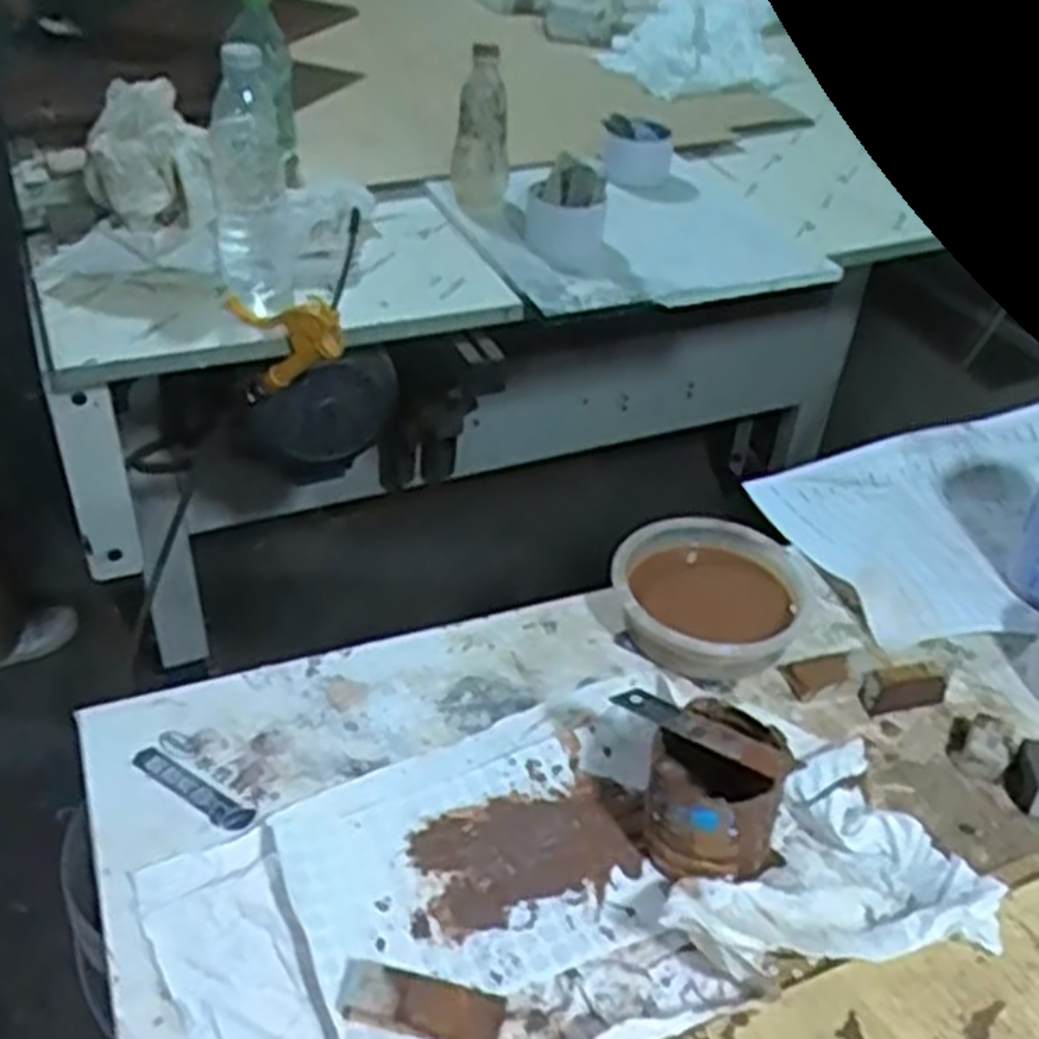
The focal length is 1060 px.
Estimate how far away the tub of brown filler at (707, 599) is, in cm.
70.1
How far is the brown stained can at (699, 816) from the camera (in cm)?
54.5
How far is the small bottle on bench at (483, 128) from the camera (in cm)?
114.3
